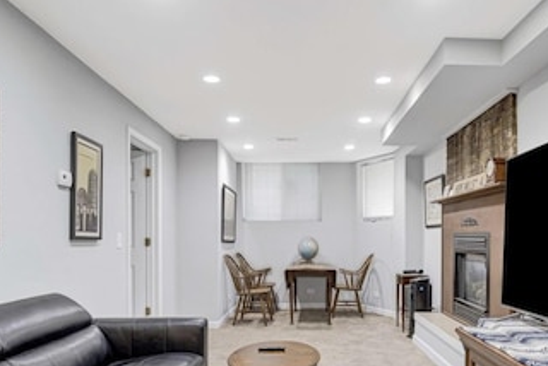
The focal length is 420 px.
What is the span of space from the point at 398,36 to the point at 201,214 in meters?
3.42

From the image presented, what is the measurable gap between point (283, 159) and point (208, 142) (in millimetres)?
1558

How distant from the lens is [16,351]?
77.7 inches

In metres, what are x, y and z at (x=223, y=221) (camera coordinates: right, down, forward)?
(-0.63, 0.55, 5.66)

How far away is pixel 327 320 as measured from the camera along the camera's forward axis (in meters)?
5.47

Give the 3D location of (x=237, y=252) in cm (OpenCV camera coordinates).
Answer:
(-53, 112, 656)

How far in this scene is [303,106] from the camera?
13.6ft

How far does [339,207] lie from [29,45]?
16.0 ft

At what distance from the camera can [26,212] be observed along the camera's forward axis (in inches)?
102

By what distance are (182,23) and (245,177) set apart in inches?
175

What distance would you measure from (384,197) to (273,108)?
2704 millimetres

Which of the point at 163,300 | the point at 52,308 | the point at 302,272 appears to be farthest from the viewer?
the point at 302,272

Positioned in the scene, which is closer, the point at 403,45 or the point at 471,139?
the point at 403,45

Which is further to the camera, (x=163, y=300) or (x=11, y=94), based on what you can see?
(x=163, y=300)

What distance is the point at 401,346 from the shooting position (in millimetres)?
4085

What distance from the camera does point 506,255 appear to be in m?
2.37

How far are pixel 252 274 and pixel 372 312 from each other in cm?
190

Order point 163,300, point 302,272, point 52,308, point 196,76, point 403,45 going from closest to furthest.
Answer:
1. point 52,308
2. point 403,45
3. point 196,76
4. point 163,300
5. point 302,272

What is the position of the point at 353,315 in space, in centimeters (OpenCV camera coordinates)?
(120, 197, 585)

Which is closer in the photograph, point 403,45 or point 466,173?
point 403,45

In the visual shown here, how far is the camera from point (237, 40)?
284 cm

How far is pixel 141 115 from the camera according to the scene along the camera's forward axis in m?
4.41

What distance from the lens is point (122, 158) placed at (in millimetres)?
3888
